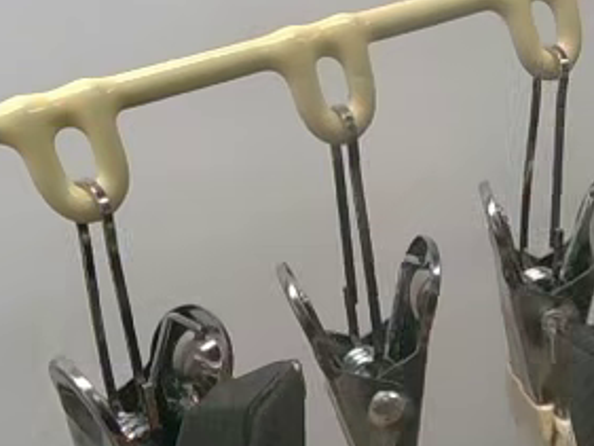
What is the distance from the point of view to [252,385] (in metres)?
0.10

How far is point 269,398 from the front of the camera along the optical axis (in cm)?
9.0

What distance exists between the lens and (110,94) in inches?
5.50

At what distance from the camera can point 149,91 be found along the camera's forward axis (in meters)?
0.14

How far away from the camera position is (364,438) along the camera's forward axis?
0.521 ft

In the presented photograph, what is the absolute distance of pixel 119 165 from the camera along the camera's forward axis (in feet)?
0.45

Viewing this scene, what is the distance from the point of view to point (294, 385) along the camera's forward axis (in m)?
0.10
